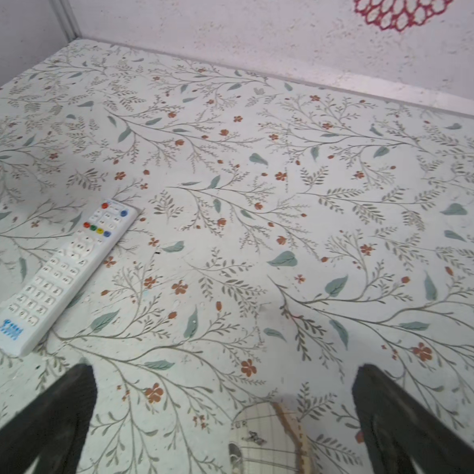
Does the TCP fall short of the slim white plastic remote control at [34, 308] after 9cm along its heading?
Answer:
Yep.
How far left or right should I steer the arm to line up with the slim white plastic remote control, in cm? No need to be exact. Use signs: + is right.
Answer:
-19
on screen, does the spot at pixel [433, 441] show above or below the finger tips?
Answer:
Below.
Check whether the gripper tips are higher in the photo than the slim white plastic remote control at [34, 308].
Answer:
Nope.
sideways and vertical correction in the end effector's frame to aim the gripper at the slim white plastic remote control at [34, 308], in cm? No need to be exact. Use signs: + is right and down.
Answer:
(-19, 11)
